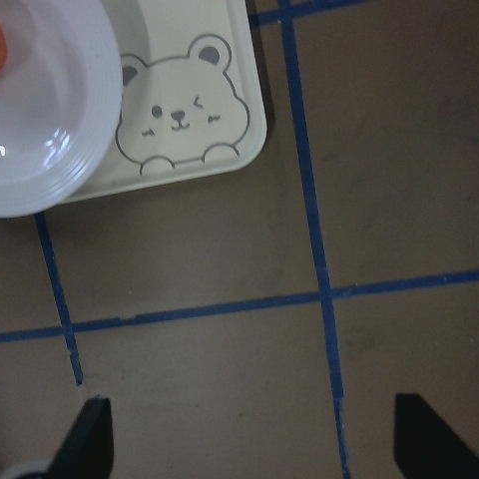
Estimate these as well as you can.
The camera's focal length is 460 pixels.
**Question:** How far does the hand need to go straight ahead to be even with the tray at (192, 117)? Reply in plain English.
**Answer:** Around 25.0 cm to go.

**Question:** To aim at the tray, where should the TCP go, across and up or down? Reply in plain English.
**Answer:** The offset is 3.3 cm left and 13.5 cm up.

